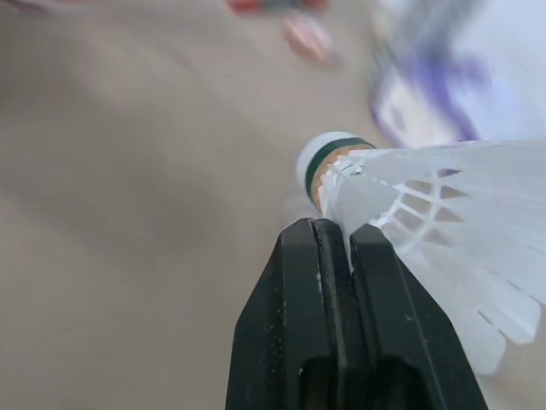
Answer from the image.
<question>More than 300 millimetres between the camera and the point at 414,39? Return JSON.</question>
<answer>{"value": true}</answer>
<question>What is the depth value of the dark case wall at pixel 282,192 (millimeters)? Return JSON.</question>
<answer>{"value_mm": null}</answer>
